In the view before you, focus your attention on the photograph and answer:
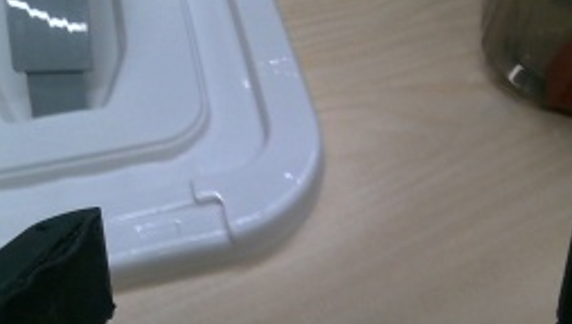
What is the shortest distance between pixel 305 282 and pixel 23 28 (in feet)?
0.39

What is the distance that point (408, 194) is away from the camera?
0.550ft

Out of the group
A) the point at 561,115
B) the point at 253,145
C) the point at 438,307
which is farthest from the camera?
the point at 561,115

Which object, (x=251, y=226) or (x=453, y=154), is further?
(x=453, y=154)

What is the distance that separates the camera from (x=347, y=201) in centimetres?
16.5

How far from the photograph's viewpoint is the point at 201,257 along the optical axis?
14.6 cm

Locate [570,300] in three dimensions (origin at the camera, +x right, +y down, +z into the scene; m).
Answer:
(0.051, 0.025, 0.085)

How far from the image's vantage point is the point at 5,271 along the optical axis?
67mm

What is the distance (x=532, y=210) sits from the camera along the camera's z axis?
0.543ft

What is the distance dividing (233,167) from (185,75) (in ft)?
0.14

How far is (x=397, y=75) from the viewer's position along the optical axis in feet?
0.65

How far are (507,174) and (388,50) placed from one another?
0.07 metres

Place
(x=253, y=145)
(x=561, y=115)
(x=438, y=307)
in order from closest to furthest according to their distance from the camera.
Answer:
(x=438, y=307)
(x=253, y=145)
(x=561, y=115)

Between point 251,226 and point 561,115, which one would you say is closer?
point 251,226

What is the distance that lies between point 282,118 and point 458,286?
0.08 meters

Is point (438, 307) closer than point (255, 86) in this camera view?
Yes

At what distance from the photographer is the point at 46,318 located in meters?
0.07

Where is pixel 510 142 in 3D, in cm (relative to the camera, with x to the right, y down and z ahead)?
(8.4, -0.7, 18.2)

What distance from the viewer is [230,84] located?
180mm

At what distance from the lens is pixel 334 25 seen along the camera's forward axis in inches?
8.37

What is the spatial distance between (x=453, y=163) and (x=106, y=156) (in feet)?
0.39

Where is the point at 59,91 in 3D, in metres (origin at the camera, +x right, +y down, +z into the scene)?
(-0.074, -0.023, 0.163)

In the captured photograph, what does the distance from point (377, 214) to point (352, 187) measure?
0.01 meters
